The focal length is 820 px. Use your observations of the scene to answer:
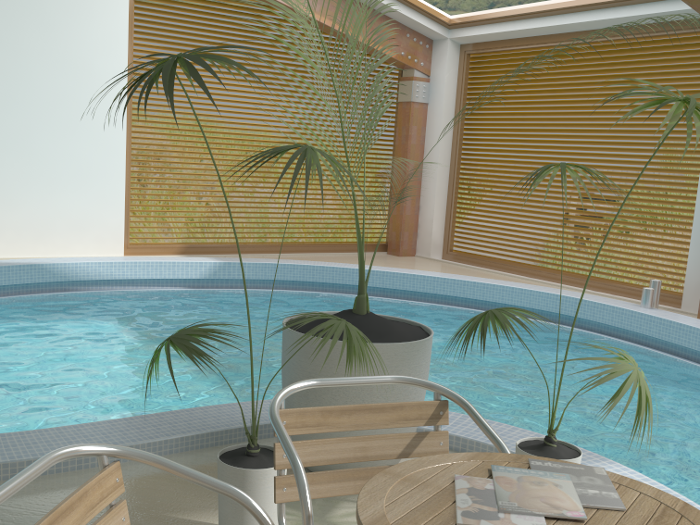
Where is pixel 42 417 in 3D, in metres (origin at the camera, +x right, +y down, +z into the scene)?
(-1.82, 0.91, 4.78)

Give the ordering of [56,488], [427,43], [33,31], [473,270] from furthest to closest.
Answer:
[427,43] > [473,270] > [33,31] > [56,488]

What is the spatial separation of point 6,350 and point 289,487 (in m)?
4.70

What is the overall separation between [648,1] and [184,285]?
594cm

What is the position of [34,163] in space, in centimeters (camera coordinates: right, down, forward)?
(-352, -110, 913)

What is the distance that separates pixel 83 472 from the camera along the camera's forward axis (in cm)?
338

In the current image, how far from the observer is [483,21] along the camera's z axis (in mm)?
10778

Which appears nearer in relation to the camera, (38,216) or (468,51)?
(38,216)

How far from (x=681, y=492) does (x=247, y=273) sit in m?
6.22

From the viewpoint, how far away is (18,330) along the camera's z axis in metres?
6.92

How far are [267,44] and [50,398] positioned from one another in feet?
23.3

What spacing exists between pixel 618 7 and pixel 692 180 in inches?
80.8

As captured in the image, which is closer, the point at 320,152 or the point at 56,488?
the point at 320,152

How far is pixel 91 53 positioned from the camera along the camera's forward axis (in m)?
9.33

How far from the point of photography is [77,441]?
3511 mm

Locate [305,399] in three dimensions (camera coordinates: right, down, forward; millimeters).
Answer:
(-186, 568, 3376)

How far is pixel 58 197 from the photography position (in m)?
9.34

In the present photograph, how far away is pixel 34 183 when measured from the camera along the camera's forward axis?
9161 millimetres

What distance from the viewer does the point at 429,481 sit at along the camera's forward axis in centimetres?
169

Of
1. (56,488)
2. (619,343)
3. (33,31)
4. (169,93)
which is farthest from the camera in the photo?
(33,31)

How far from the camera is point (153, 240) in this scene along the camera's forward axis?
1769 centimetres

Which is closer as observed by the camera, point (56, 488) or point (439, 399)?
point (439, 399)

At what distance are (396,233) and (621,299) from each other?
3727 millimetres
